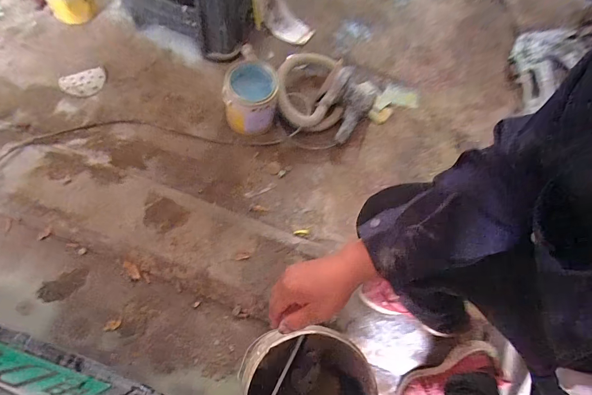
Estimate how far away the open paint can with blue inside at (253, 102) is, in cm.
95.8
